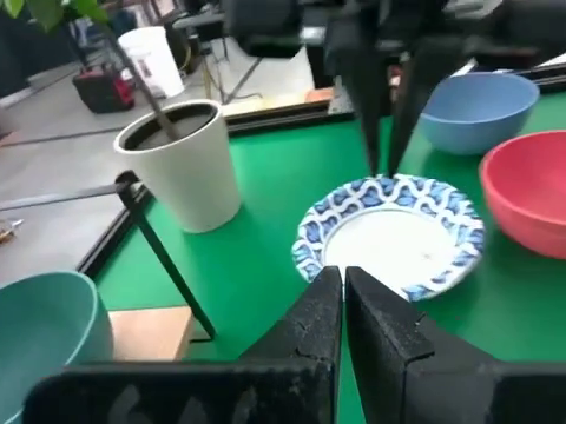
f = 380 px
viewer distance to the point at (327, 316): 7.3 cm
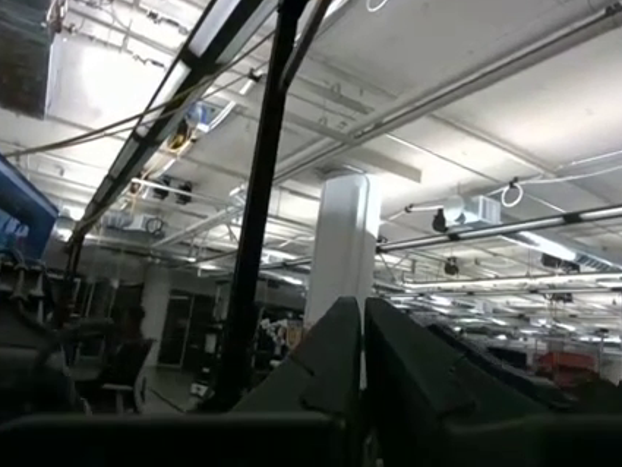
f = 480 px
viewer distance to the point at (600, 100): 294.9 cm
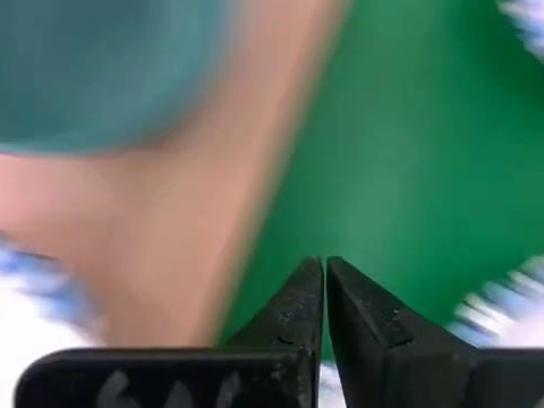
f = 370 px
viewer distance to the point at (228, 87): 20.4 cm
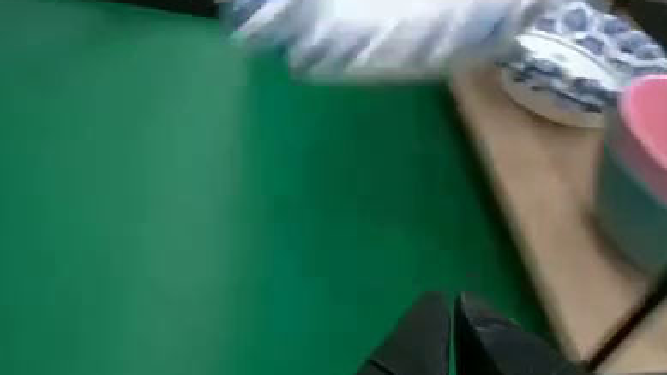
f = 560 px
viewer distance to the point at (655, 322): 32.0 cm
